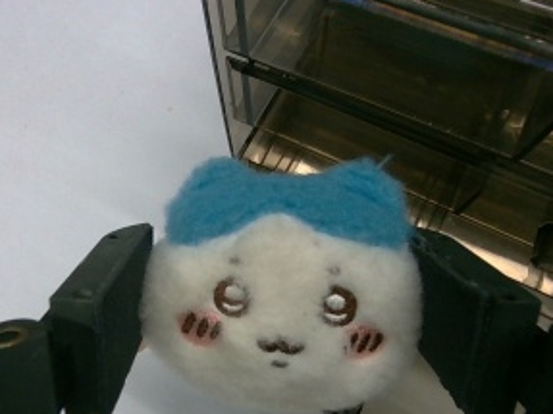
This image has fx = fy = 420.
Quick check: is the plush toy too wide for fingers that open to 100 millimetres?
[1] Yes [2] No
2

From the plush toy seen at (282,297) to the blue tuft seen at (345,201): what is the 3D move in camera-relative left/right, up/down and forward/back? Report lengths in millimeters.
right 11 millimetres; up 15 millimetres; forward 4 millimetres

